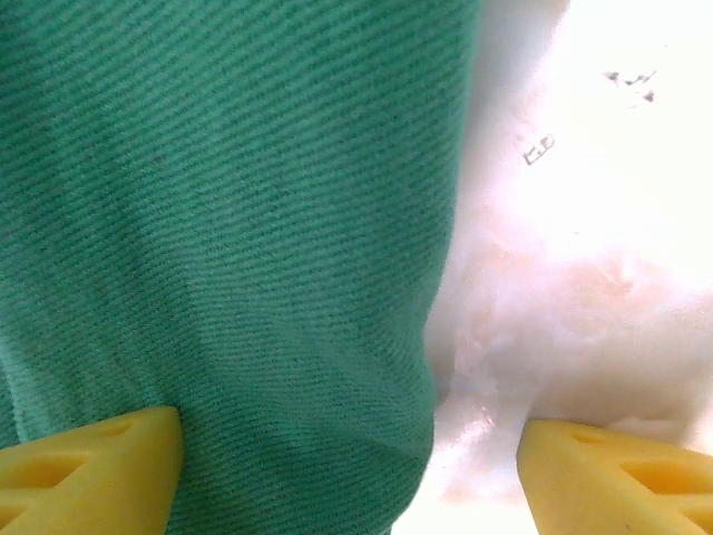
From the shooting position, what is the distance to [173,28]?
6.3 centimetres

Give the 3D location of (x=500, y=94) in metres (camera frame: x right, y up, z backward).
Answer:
(0.023, 0.027, -0.067)

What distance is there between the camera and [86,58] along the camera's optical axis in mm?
67

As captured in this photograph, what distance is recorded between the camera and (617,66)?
60mm

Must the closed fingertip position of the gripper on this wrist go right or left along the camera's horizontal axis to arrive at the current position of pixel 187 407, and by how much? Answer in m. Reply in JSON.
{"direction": "left", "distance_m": 0.035}

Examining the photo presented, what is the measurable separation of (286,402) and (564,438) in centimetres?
5.2

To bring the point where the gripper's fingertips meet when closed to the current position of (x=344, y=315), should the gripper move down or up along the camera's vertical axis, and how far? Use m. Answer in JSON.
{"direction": "up", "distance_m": 0.027}

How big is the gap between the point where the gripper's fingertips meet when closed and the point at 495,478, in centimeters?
3.6

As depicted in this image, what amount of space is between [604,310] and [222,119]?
70 mm

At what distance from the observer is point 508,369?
8.7 cm

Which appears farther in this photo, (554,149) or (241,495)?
(241,495)

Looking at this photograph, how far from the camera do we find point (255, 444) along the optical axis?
9.3 cm

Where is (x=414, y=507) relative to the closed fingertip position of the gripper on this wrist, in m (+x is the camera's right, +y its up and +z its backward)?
(0.016, -0.028, -0.020)

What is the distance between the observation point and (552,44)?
6.1 cm

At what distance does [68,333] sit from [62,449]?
2.6cm

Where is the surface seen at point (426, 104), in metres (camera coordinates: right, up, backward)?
(0.011, 0.023, -0.060)

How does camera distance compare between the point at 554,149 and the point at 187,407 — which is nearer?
the point at 554,149

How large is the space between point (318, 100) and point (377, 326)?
37mm

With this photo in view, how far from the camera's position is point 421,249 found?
0.07 meters

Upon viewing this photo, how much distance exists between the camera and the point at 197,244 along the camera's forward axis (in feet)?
0.25

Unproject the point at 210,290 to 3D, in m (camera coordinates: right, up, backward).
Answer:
(-0.026, -0.004, -0.081)

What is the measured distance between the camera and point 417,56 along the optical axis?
0.189ft

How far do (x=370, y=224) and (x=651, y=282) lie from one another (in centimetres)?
4.7

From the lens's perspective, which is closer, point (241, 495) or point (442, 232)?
point (442, 232)
